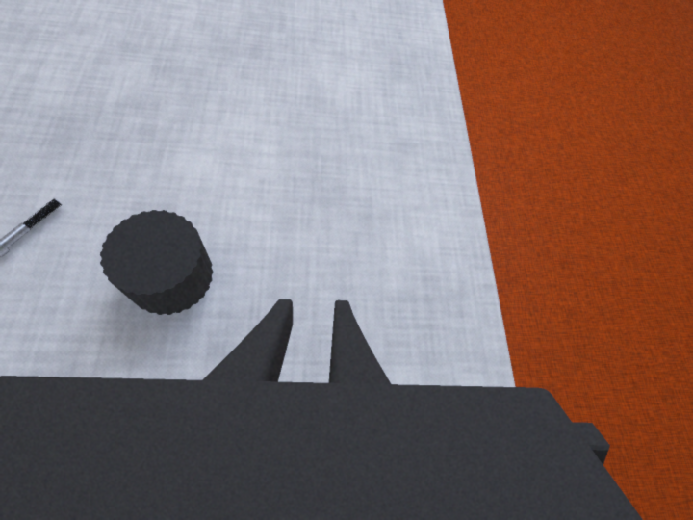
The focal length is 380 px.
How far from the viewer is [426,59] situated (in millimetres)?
281

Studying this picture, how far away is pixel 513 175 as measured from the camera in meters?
1.197

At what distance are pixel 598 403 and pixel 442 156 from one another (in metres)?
0.975

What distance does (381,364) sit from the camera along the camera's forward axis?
7.25 inches

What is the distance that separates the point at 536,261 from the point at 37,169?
1122 mm

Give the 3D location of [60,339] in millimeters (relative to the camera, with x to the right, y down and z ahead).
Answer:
(-127, 35, 169)

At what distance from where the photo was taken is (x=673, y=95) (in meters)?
1.482

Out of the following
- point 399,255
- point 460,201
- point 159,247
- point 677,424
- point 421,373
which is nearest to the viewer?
point 159,247

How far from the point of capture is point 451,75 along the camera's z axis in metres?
0.277

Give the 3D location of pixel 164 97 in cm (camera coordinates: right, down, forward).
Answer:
(-11.1, -9.9, 23.2)

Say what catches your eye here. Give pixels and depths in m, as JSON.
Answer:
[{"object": "cap", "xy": [157, 262], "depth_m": 0.160}, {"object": "bolt", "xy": [26, 226], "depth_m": 0.182}]

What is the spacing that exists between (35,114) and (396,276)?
22.2 centimetres

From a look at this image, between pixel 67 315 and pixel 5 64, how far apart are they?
16.9 centimetres

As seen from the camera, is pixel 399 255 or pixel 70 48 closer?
pixel 399 255

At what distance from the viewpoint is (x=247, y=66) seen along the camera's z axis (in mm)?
252

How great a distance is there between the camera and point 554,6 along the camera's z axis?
162.4cm

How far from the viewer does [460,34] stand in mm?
1454

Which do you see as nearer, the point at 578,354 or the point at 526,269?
the point at 578,354
